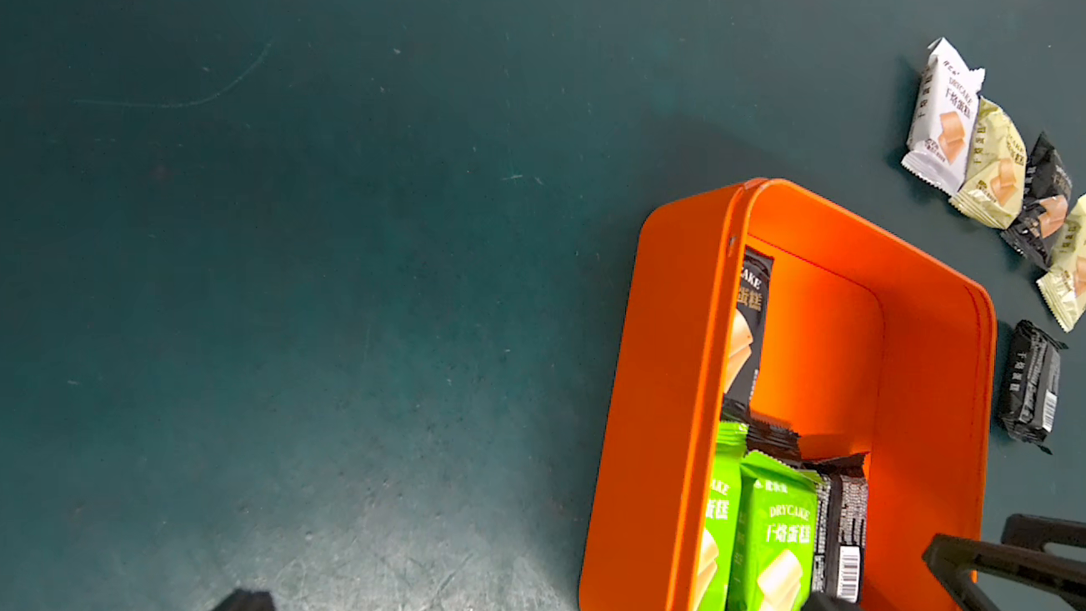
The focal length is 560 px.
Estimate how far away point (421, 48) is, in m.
0.203
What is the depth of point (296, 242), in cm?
18.2
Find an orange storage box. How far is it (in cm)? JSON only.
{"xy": [878, 323], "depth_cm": 31.9}
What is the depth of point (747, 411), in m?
0.253
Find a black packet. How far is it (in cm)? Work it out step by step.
Location: (1033, 232)
Opposite edges: (1023, 254), (1059, 155)
Size in the image = √((1059 - 1023)² + (254 - 155)²) = 105 px
Real size ≈ 7.2 cm
Distance from the camera = focal length · real size / size in the image = 560 · 7.2 / 105 = 38.4 cm
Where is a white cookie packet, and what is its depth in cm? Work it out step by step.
Location: (950, 87)
Opposite edges: (930, 184), (960, 55)
Size in the image = √((960 - 930)² + (184 - 55)²) = 132 px
Real size ≈ 8.2 cm
Distance from the camera = focal length · real size / size in the image = 560 · 8.2 / 132 = 34.8 cm
